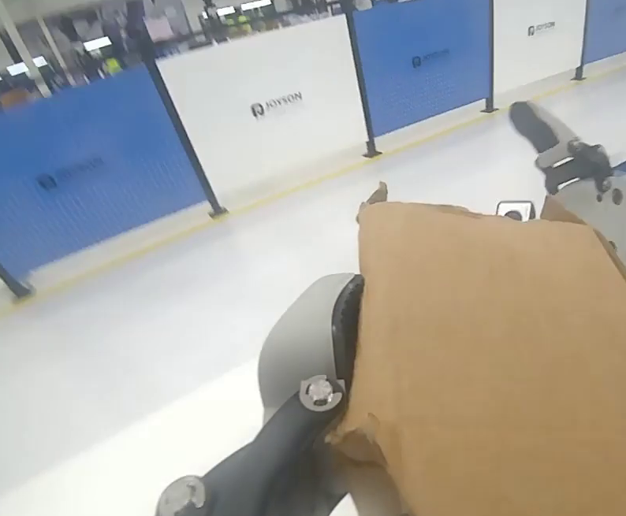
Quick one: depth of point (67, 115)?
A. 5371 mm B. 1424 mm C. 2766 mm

C. 2766 mm

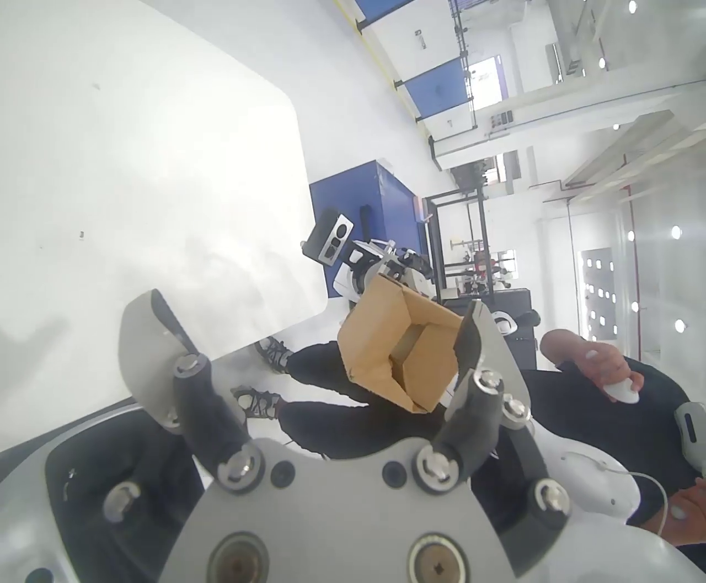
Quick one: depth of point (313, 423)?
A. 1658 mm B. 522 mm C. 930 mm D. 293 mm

C. 930 mm

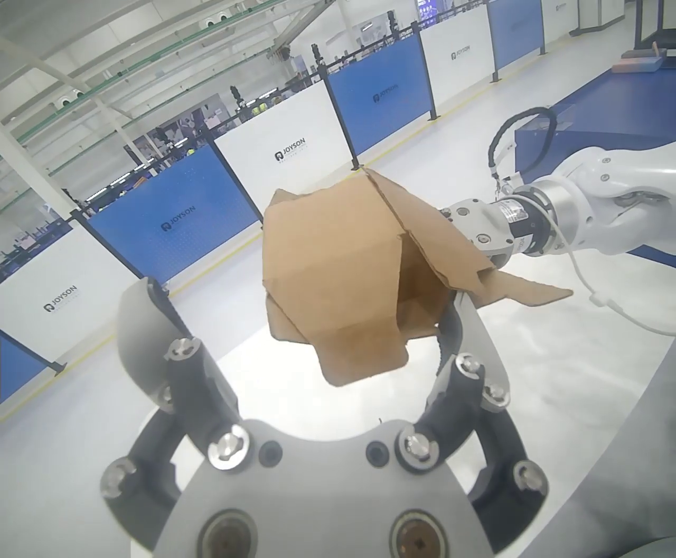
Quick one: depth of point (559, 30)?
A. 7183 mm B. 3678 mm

B. 3678 mm

